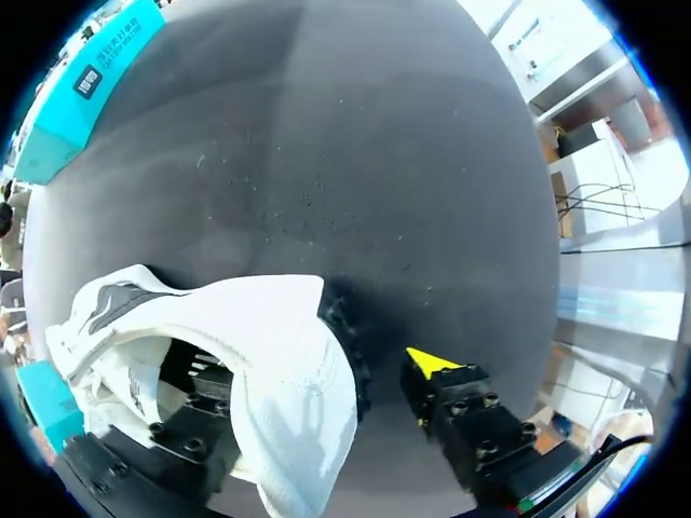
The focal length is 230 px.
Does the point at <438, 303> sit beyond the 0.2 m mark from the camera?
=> Nope
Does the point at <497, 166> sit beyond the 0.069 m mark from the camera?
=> Yep
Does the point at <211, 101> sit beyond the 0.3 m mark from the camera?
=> Nope
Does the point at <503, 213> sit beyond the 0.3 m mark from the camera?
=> Nope
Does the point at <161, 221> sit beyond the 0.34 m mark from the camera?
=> Nope
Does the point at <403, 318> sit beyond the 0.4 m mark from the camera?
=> Nope
